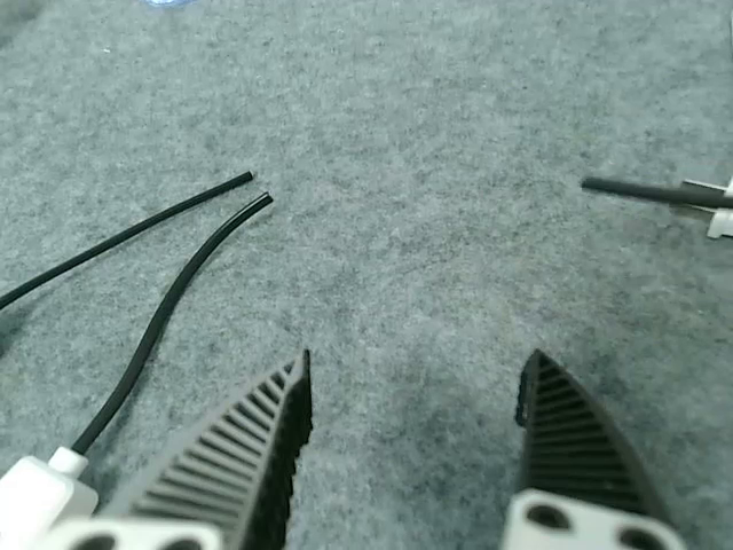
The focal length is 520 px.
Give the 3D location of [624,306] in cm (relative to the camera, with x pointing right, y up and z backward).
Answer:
(9.4, -1.1, -18.7)

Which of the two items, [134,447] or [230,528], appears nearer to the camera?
[230,528]

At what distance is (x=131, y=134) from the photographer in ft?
0.948

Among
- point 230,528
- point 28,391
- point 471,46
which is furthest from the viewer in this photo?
point 471,46

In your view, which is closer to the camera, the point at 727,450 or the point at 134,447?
the point at 727,450

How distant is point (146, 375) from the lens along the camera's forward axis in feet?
0.678

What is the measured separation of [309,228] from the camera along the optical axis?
23.0 cm

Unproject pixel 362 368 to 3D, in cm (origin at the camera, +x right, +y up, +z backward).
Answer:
(-0.1, -3.4, -19.2)

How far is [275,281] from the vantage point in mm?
218

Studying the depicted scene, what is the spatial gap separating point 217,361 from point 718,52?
273 millimetres

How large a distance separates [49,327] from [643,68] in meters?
0.300

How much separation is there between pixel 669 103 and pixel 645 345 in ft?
0.409

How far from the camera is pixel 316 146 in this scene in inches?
10.11

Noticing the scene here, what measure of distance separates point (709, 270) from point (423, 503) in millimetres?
133

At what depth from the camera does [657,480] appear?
0.157m

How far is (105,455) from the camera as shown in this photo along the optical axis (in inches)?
7.57

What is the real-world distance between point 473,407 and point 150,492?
12.0 cm

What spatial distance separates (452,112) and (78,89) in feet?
0.770

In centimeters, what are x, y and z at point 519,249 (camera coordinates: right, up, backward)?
(6.2, 1.1, -20.7)

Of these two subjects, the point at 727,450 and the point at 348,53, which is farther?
the point at 348,53

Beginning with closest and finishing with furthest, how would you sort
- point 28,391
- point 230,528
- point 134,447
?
point 230,528 < point 134,447 < point 28,391

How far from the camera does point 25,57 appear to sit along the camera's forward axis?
0.357 meters

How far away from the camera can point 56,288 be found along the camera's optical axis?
238 millimetres
